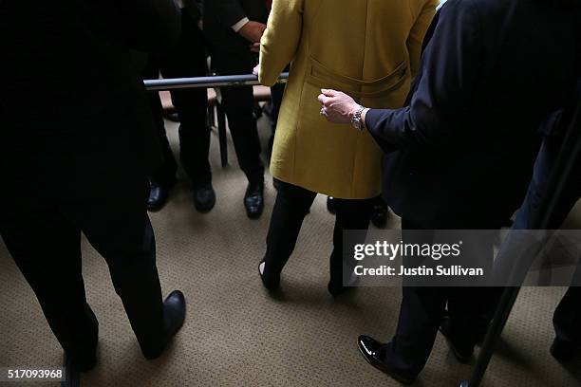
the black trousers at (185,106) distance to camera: 2.82 m.
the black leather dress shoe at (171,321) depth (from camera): 2.41 m.
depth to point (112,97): 1.77 m.
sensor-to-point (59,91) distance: 1.69 m.
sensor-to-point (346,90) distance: 1.99 m.
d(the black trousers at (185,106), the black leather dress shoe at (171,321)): 0.91 m.
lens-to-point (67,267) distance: 2.05 m.
